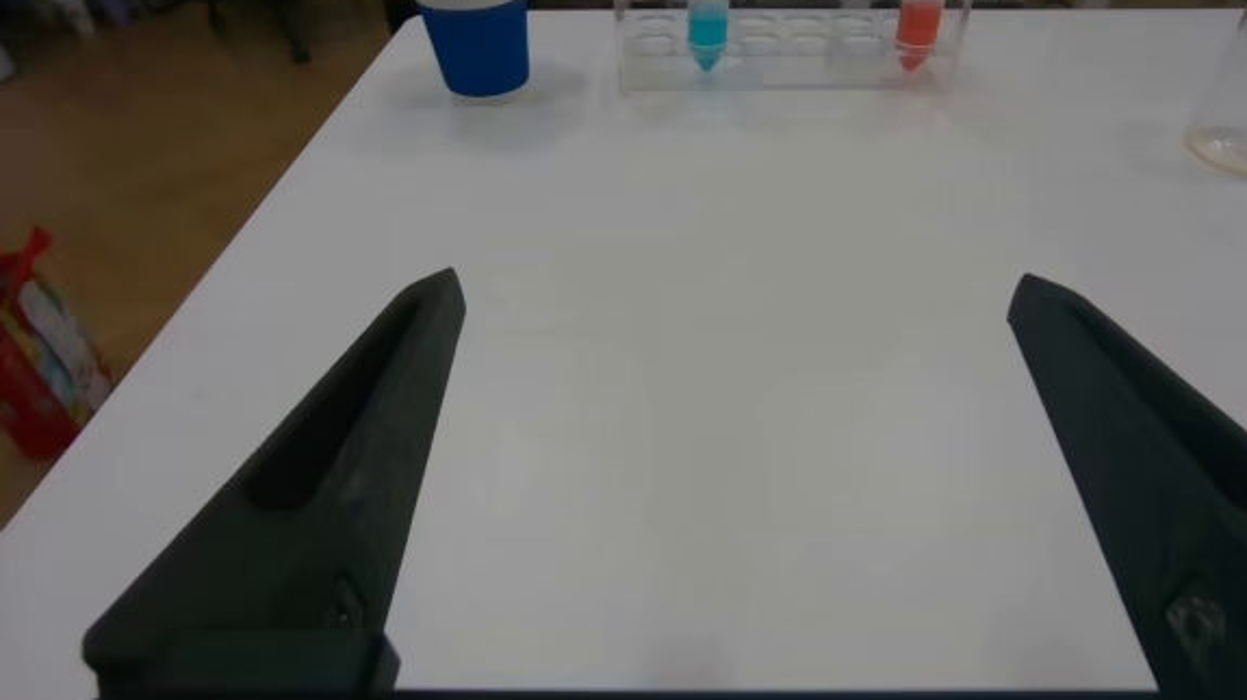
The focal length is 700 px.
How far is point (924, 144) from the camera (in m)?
0.450
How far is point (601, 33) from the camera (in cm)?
57.9
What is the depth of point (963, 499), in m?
0.261
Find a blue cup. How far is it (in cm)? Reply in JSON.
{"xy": [480, 50], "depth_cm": 46.1}
